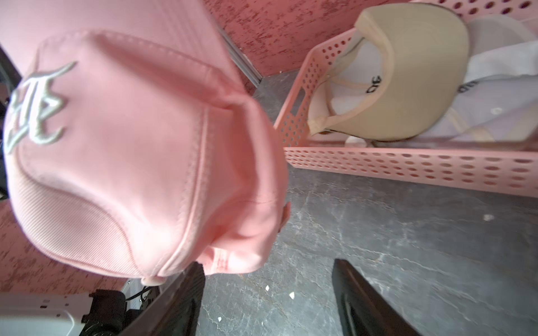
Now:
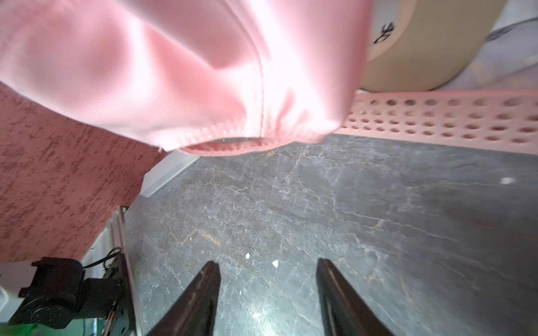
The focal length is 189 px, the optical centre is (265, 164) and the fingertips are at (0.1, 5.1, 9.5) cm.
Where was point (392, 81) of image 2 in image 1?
[381, 129]
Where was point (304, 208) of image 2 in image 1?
[315, 242]
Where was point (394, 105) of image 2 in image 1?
[392, 156]
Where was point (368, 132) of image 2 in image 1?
[368, 173]
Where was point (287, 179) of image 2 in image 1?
[298, 215]
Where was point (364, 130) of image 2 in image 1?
[362, 171]
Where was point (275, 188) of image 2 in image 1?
[288, 224]
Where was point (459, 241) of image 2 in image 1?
[450, 274]
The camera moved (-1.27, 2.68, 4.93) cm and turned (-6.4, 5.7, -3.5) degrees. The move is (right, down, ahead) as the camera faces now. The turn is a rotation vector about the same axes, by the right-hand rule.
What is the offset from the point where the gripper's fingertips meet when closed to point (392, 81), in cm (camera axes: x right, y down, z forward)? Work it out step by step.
Match in image 1: (381, 129)
Lens distortion: small, but non-square pixels can throw off triangulation
Depth by eye: about 23.2 cm
Right of the camera: about 15.6 cm
Down from the camera: about -9.6 cm
Offset = (right, down, depth) - fingertips = (15.6, -9.6, 23.2) - (0.1, 5.1, 9.5) = (15.5, -14.7, 13.7) cm
Between the fingers? no
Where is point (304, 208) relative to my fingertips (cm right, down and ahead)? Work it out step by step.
Match in image 1: (315, 242)
Lens distortion: small
Corrected for the turn = (315, 242) rotated by (6.4, -5.7, 3.5) degrees = (290, 219)
Shift in x = 290 - 304 = -14 px
Pixels from centre = 290 - 265 = 25 px
Depth = (focal length * move right - pixels from centre * move ahead) / shift = (189 * (-1.27) - 25 * 4.93) / (-14) = (-240.03 - 123.25) / (-14) = -363.28 / (-14) = 25.9 cm
Right of the camera: about 5.3 cm
Down from the camera: about 5.6 cm
Offset = (right, down, depth) - fingertips = (5.3, 5.6, 25.9) - (0.1, 5.1, 9.5) = (5.2, 0.5, 16.4) cm
Between the fingers? no
